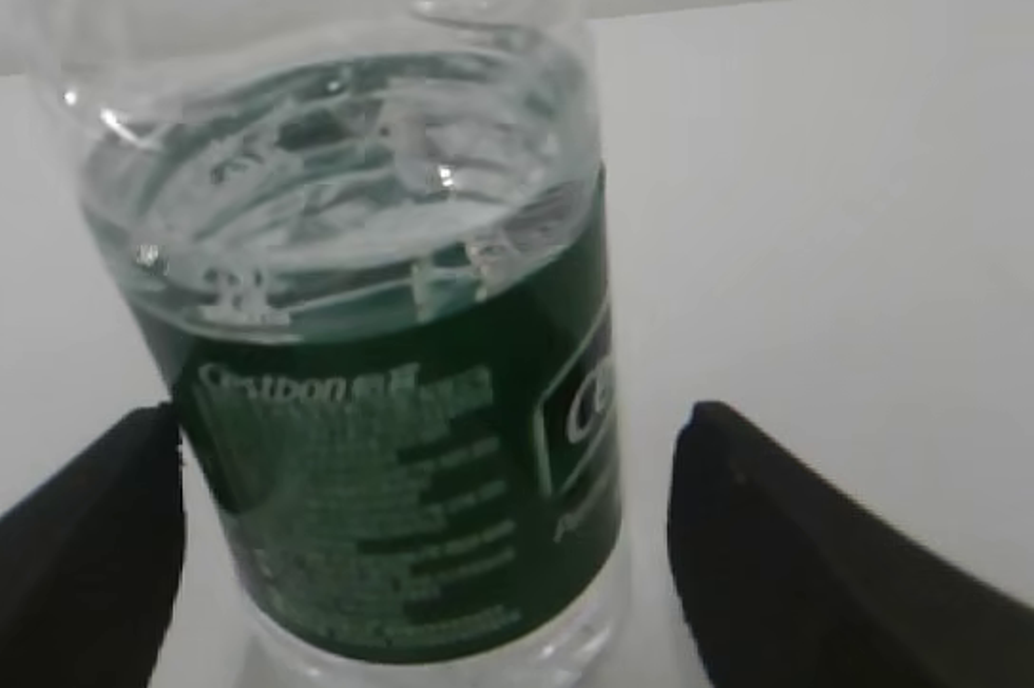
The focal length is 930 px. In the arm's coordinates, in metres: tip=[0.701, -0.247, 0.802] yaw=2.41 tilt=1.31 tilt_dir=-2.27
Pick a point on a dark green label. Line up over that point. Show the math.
Dark green label: at (415, 483)
Where the gripper would land: (456, 625)
Offset right in the picture ≈ 0.001 m
Offset up in the picture ≈ -0.016 m, after correcting for the viewing angle (in raw pixels, the point is above the landing spot)
Picture right, in the arm's axes = (cos(yaw), sin(yaw)) = (cos(2.41), sin(2.41)) = (-0.744, 0.668)
Picture up, in the arm's axes = (-sin(yaw), cos(yaw)) = (-0.668, -0.744)
Move = offset right · picture right + offset up · picture up = 0.001 · (-0.744, 0.668) + (-0.016) · (-0.668, -0.744) = (0.010, 0.013) m
Goal = tip + move = (0.701, -0.247) + (0.010, 0.013) = (0.711, -0.234) m
Length of the move = √(0.010² + 0.013²) = 0.016 m
Lined up before the move (within 0.02 m)? 0.016 < 0.02, so yes
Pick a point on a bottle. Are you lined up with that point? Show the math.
Bottle: at (314, 67)
Where the gripper would land: (456, 625)
Offset right in the picture ≈ -0.043 m
Offset up in the picture ≈ 0.229 m
Picture right, in the arm's axes = (cos(yaw), sin(yaw)) = (cos(2.41), sin(2.41)) = (-0.744, 0.668)
Picture up, in the arm's axes = (-sin(yaw), cos(yaw)) = (-0.668, -0.744)
Move = offset right · picture right + offset up · picture up = -0.043 · (-0.744, 0.668) + 0.229 · (-0.668, -0.744) = (-0.121, -0.199) m
Goal = tip + move = (0.701, -0.247) + (-0.121, -0.199) = (0.580, -0.446) m
Length of the move = √((-0.121)² + (-0.199)²) = 0.233 m
Lined up (within 0.02 m)? 0.233 ≥ 0.02, so no
